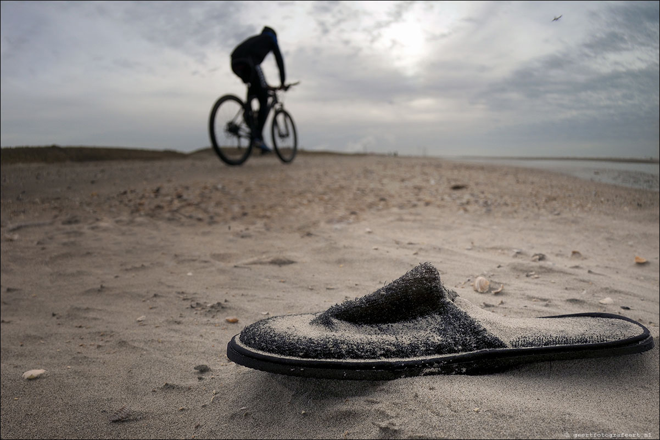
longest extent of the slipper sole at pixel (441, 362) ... 10.7 inches.
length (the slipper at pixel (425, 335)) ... 10.8 inches.
